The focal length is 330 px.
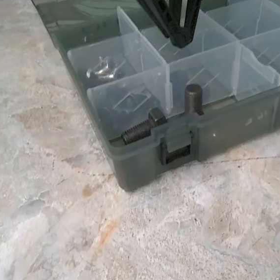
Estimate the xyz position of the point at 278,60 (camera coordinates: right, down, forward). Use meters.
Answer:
(0.144, -0.076, 0.335)

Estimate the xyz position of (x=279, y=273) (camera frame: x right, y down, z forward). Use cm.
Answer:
(9.4, 8.4, 21.1)

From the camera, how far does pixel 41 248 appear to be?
245mm

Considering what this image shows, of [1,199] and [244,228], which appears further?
[1,199]

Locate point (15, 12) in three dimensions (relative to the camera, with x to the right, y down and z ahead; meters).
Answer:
(-0.184, -0.178, 0.531)

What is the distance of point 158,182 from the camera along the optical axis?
27.6cm

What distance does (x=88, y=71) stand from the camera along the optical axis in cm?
33.3

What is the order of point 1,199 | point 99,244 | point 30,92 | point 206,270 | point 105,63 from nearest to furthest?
point 206,270 < point 99,244 < point 1,199 < point 105,63 < point 30,92

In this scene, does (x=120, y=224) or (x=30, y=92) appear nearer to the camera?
(x=120, y=224)

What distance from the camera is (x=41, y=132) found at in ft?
1.099

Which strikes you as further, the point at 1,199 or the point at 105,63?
the point at 105,63

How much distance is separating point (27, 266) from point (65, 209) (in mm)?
49

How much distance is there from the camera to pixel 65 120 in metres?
0.344

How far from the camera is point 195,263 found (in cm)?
22.3

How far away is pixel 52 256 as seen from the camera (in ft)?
0.786

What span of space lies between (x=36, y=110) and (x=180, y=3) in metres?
0.178

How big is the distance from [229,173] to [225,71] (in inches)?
3.80

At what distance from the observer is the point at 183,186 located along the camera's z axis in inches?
10.61

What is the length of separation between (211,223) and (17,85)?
27.1 cm

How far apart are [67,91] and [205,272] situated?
0.242m

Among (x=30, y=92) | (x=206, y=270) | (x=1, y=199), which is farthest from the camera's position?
(x=30, y=92)

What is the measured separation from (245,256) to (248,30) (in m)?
0.257

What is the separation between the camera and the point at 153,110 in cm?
30.2
